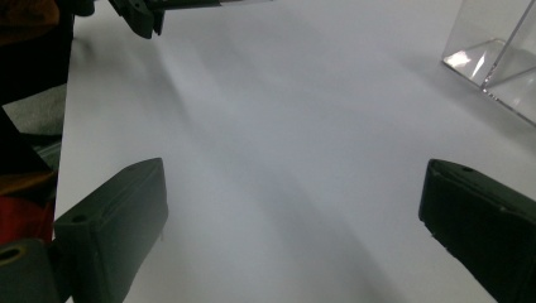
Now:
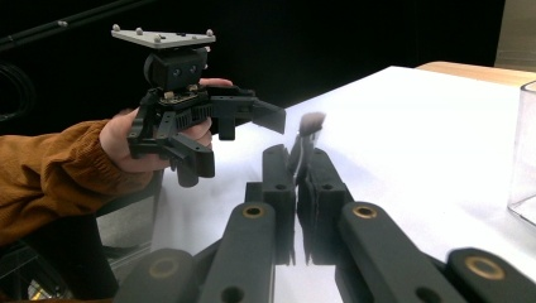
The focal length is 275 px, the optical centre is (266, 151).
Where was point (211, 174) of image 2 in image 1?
moved
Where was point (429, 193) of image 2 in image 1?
[371, 49]
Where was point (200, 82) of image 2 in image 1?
out of view
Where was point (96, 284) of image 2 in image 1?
[13, 159]
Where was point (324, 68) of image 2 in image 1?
out of view
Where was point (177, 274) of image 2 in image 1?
on the gripper
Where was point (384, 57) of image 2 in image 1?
out of view
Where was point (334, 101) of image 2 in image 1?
out of view
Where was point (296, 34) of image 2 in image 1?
out of view
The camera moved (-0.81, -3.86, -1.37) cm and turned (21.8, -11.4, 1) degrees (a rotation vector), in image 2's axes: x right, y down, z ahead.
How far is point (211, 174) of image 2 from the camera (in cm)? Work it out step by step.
Same point in image 1: it moved, so can't triangulate
Estimated depth ≈ 19.4 cm
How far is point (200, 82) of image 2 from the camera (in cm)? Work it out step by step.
Same point in image 1: out of view, so can't triangulate
Estimated depth ≈ 28.7 cm
